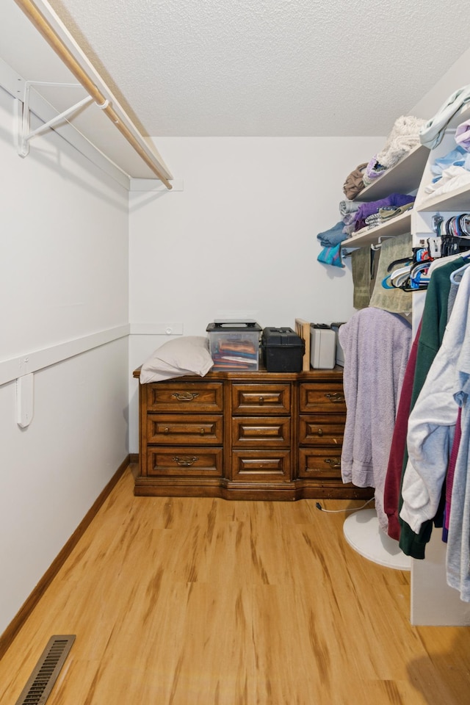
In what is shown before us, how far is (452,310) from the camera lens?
1.18 m

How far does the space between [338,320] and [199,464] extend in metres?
1.47

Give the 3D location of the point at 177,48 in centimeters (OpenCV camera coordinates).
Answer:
(-27, -144, 198)

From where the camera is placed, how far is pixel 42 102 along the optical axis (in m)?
1.79

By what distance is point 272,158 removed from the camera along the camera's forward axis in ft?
9.93

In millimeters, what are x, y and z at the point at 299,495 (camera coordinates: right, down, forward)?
(414, 910, 2672)

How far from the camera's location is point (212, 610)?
1.71m

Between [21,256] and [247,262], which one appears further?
[247,262]

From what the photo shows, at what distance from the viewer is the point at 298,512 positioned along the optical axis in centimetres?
251

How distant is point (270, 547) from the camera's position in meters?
2.15

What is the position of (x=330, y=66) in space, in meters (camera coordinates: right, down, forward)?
(0.49, -1.45, 2.13)

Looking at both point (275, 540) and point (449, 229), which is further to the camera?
point (275, 540)

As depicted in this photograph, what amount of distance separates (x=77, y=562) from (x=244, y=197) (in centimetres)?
252

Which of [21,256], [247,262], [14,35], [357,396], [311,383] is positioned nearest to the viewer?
[14,35]

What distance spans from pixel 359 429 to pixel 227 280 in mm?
1580

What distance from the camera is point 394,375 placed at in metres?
1.89

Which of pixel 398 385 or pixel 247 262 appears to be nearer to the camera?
pixel 398 385

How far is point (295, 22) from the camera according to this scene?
179cm

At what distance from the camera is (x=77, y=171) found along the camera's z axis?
2.21 meters

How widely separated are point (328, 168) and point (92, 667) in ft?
10.2

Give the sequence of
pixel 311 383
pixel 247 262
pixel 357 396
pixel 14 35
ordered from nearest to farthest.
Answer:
1. pixel 14 35
2. pixel 357 396
3. pixel 311 383
4. pixel 247 262

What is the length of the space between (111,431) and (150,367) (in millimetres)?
580

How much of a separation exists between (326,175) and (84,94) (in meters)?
1.83
